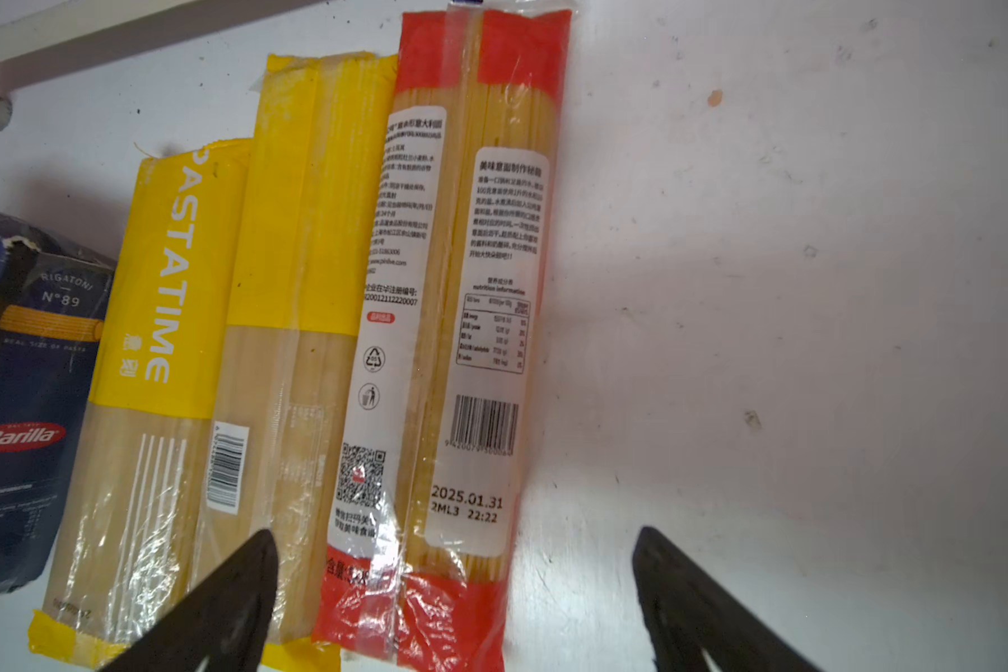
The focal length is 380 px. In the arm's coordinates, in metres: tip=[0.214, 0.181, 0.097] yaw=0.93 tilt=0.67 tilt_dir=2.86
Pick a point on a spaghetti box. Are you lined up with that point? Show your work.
Spaghetti box: pixel (21, 288)
Where the gripper would land, going straight down: (485, 491)
Offset right in the image ≈ -0.225 m
Offset up in the image ≈ 0.086 m
Image right, in the arm's axes = (cos(yaw), sin(yaw)) = (cos(0.93), sin(0.93)) = (0.598, 0.802)
Image up, in the arm's axes = (-sin(yaw), cos(yaw)) = (-0.802, 0.598)
Move = offset right × image right + offset up × image up = -0.225 × (0.598, 0.802) + 0.086 × (-0.802, 0.598) = (-0.204, -0.129) m
Goal = tip + move = (0.214, 0.181) + (-0.204, -0.129) = (0.010, 0.052) m
Length of the move = √((-0.204)² + (-0.129)²) = 0.241 m
Lined up (within 0.02 m)? 0.241 ≥ 0.02, so no
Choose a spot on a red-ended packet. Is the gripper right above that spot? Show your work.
Red-ended packet: pixel (435, 425)
Where the gripper would land, going straight down: (485, 491)
Offset right in the image ≈ -0.021 m
Offset up in the image ≈ 0.024 m
Image right, in the arm's axes = (cos(yaw), sin(yaw)) = (cos(0.93), sin(0.93)) = (0.598, 0.802)
Image up, in the arm's axes = (-sin(yaw), cos(yaw)) = (-0.802, 0.598)
Move = offset right × image right + offset up × image up = -0.021 × (0.598, 0.802) + 0.024 × (-0.802, 0.598) = (-0.032, -0.002) m
Goal = tip + move = (0.214, 0.181) + (-0.032, -0.002) = (0.182, 0.179) m
Length of the move = √((-0.032)² + (-0.002)²) = 0.032 m
Lined up (within 0.02 m)? 0.032 ≥ 0.02, so no
